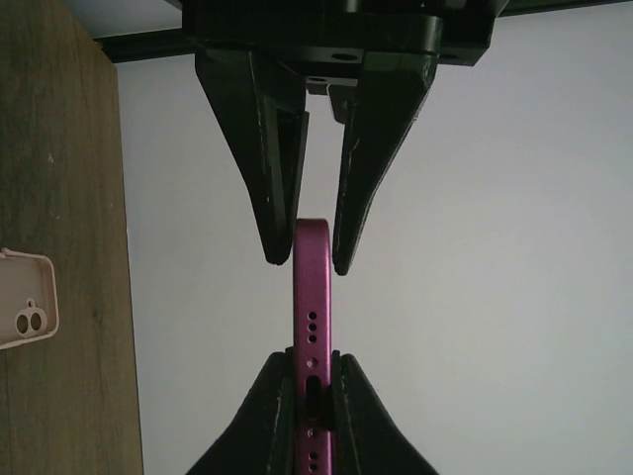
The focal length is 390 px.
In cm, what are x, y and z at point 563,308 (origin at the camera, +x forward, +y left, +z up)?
(58.2, -37.9, -10.8)

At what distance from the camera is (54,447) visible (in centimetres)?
35.4

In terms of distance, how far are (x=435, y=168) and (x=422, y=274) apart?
0.559 feet

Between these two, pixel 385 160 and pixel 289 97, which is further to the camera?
pixel 289 97

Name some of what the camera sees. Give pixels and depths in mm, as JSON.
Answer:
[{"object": "empty beige case", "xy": [25, 313], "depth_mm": 335}, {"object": "charging port", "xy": [313, 398], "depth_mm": 81}]

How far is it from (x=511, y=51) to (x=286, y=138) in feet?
2.171

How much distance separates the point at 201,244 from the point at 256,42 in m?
0.521

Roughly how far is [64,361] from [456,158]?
589mm

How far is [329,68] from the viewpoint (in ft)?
0.474

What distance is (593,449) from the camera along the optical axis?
0.552 metres

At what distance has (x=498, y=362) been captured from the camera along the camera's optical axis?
1.871 feet

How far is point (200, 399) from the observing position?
562 millimetres

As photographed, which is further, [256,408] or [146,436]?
[146,436]

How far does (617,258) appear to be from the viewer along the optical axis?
23.37 inches

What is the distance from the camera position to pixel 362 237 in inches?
23.49

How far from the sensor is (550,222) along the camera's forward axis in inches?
23.71

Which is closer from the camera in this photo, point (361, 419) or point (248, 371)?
point (361, 419)

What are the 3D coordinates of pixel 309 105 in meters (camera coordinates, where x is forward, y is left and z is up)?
(0.635, 0.009, 0.218)
